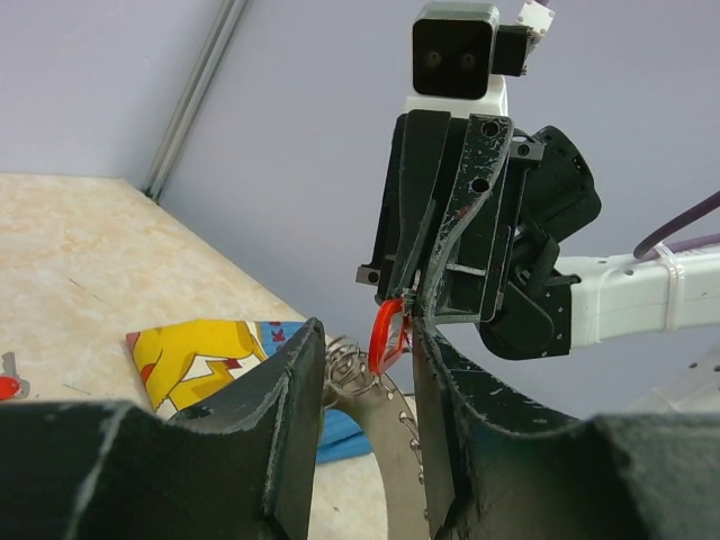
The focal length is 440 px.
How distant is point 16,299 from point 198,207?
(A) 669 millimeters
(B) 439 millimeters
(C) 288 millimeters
B
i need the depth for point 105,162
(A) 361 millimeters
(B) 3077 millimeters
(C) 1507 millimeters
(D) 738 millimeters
D
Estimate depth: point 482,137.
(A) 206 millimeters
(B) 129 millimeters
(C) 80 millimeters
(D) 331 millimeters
A
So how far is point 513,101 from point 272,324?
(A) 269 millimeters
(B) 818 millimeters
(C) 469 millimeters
C
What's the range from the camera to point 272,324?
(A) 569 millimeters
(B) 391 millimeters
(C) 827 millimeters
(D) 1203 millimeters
A
